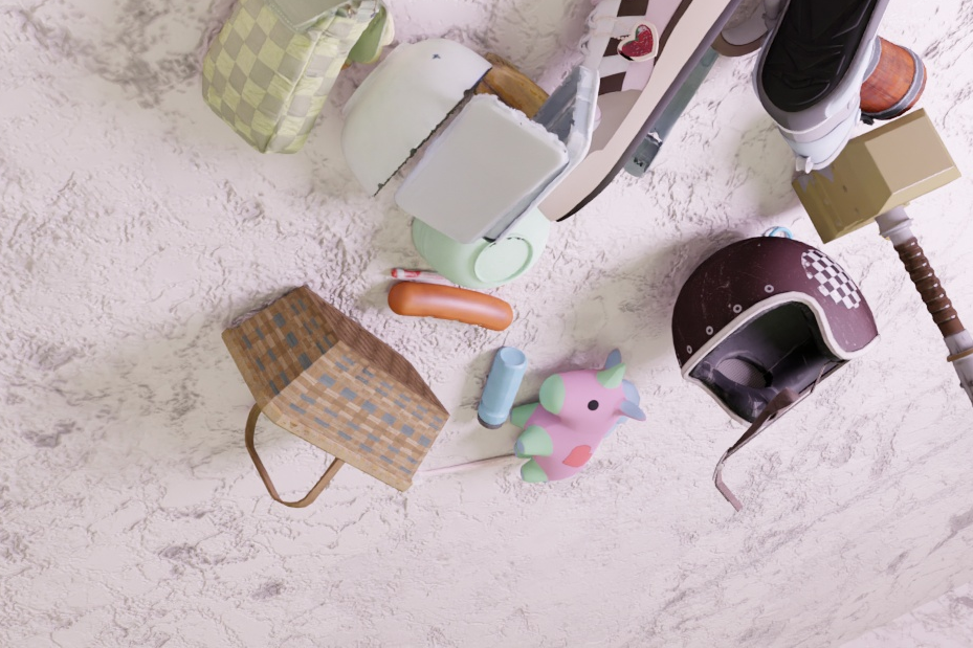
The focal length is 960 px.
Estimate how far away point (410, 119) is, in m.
0.785
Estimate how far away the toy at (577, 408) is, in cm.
128.2
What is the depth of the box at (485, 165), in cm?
84.6
